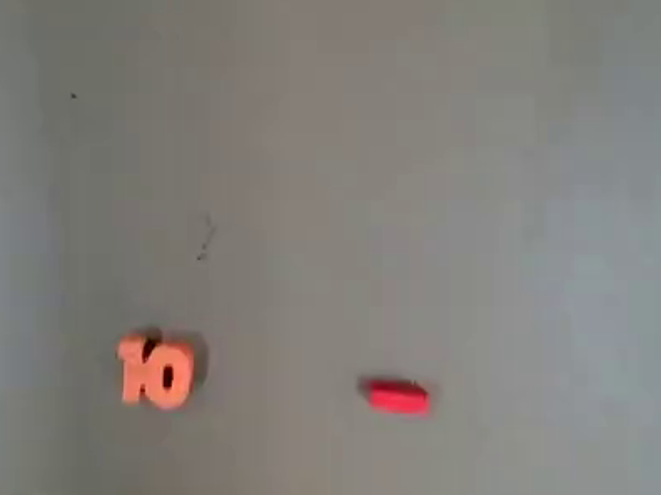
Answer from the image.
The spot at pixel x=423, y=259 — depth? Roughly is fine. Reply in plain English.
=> The depth of the spot at pixel x=423, y=259 is 0.34 metres.
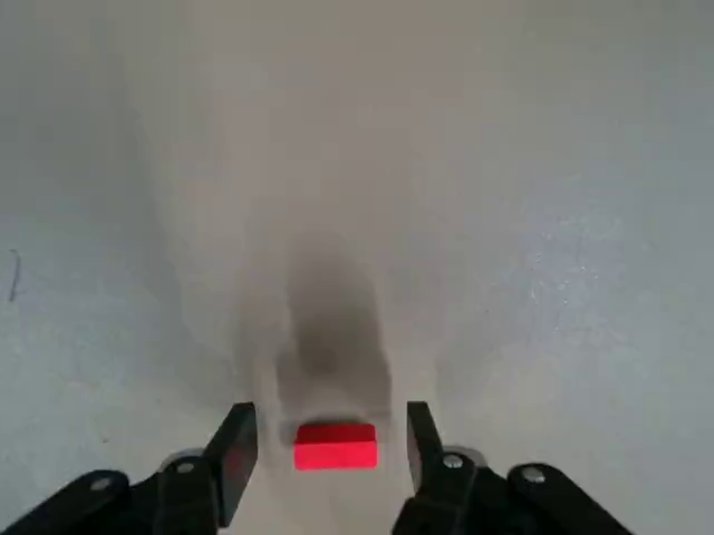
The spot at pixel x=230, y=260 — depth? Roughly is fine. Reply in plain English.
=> The depth of the spot at pixel x=230, y=260 is 0.16 metres.
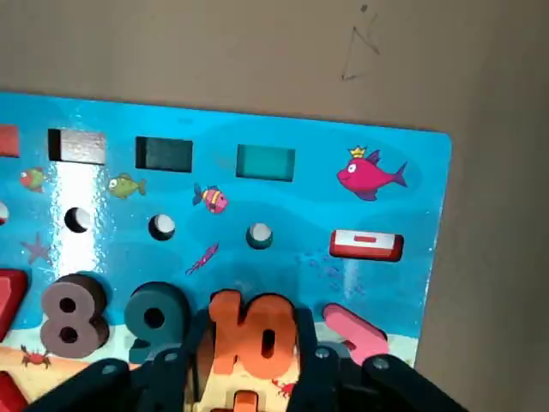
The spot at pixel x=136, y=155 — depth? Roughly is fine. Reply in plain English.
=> The depth of the spot at pixel x=136, y=155 is 0.15 metres.
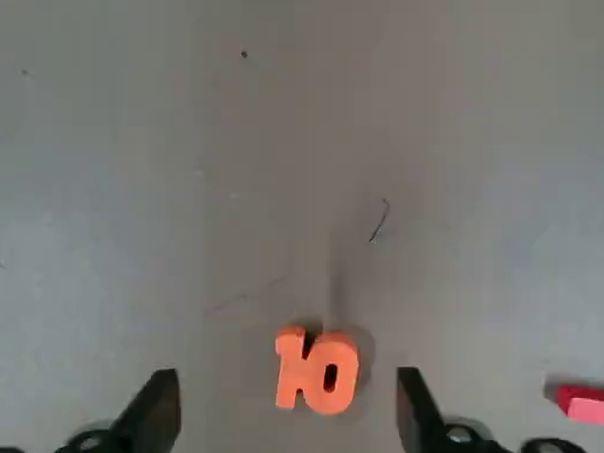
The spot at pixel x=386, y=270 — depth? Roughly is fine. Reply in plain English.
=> The depth of the spot at pixel x=386, y=270 is 0.21 metres.
